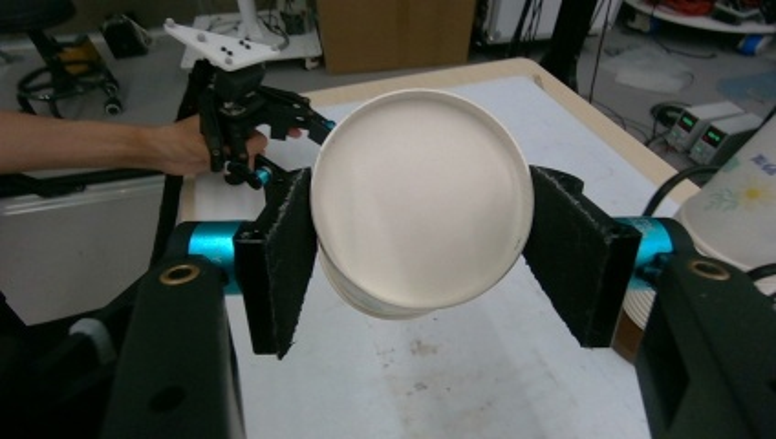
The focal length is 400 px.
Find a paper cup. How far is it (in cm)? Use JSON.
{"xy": [423, 189], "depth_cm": 10.2}
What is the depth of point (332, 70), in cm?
192.5
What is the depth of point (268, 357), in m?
0.315
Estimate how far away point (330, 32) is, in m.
1.797
